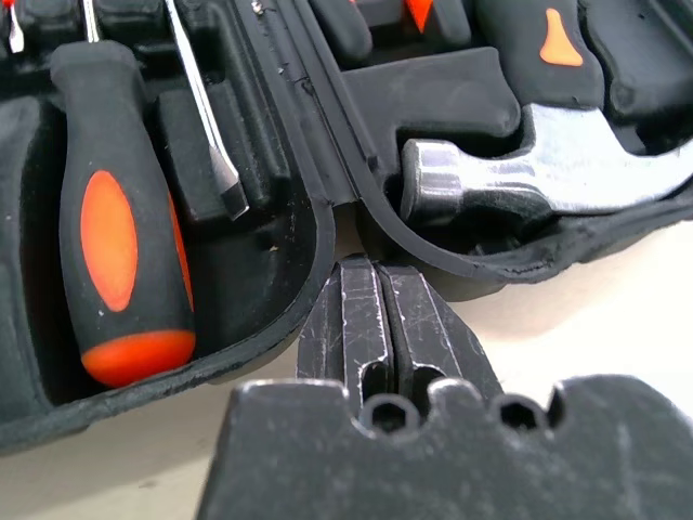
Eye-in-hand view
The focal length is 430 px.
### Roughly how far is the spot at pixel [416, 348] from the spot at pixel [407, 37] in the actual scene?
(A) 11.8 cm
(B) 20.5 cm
A

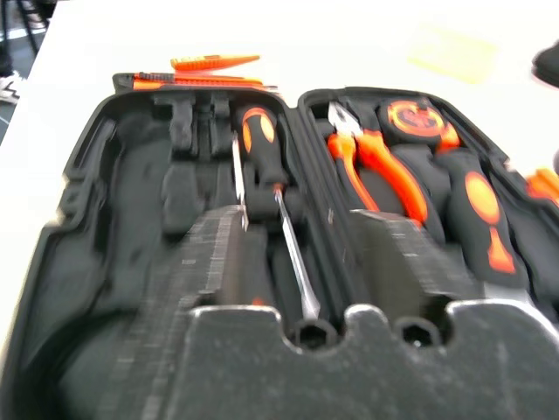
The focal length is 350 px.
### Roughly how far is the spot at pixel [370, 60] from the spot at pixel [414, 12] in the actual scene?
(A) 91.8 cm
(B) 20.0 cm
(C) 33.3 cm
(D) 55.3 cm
B

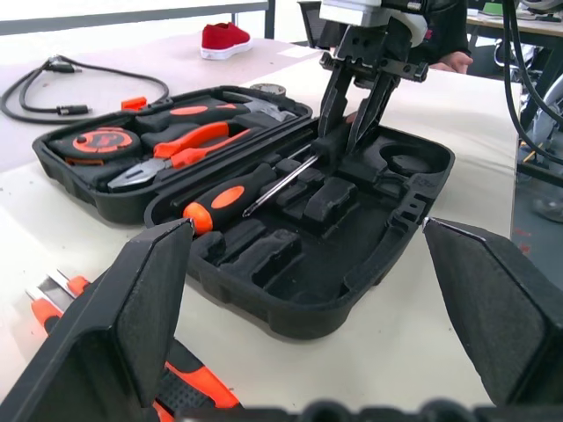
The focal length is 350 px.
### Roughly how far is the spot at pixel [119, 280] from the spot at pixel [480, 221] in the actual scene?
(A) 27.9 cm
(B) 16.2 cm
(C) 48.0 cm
A

